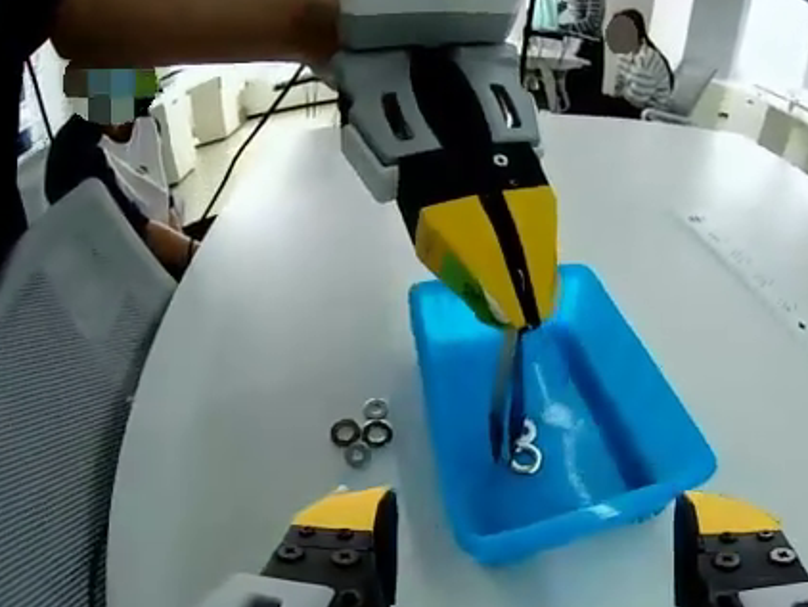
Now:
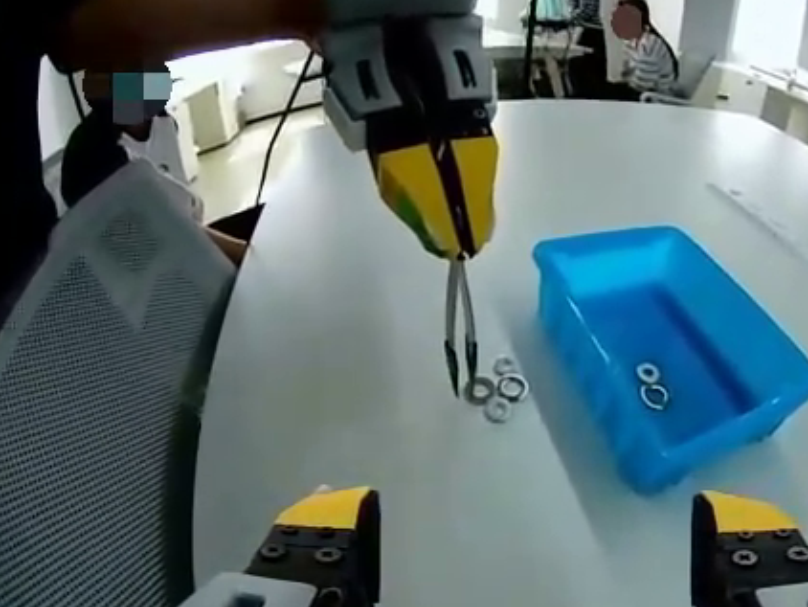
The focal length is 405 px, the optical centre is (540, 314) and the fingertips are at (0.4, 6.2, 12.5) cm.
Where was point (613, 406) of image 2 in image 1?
[452, 472]
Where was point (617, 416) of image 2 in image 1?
[454, 483]
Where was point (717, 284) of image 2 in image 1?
[617, 334]
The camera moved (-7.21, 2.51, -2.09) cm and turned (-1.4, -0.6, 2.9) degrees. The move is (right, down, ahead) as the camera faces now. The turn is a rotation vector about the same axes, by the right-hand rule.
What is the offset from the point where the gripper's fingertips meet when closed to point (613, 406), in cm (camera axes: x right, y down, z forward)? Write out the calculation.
In image 1: (452, 472)
Lens distortion: small
Without the rotation = (452, 472) rotated by (1.4, 0.6, -2.9) degrees = (465, 464)
Shift in x = 465 - 613 = -148 px
Pixels from centre = 465 - 540 = -75 px
Depth = (focal length * move right - pixels from centre * move ahead) / shift = (405 * (-7.21) - (-75) * (-2.09)) / (-148) = (-2920.05 - 156.75) / (-148) = -3076.8 / (-148) = 20.8 cm
Right of the camera: about 3.9 cm
Down from the camera: about 4.9 cm
From the fingertips = (right, down, depth) - fingertips = (3.9, 4.9, 20.8) - (0.4, 6.2, 12.5) = (3.5, -1.3, 8.3) cm
Between the fingers? no
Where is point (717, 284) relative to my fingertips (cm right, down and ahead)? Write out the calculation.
In image 1: (617, 334)
Lens distortion: too large to triangulate
Depth: about 26.2 cm
Right of the camera: about 12.2 cm
Down from the camera: about -2.1 cm
From the fingertips = (right, down, depth) - fingertips = (12.2, -2.1, 26.2) - (0.4, 6.2, 12.5) = (11.8, -8.3, 13.7) cm
Between the fingers? no
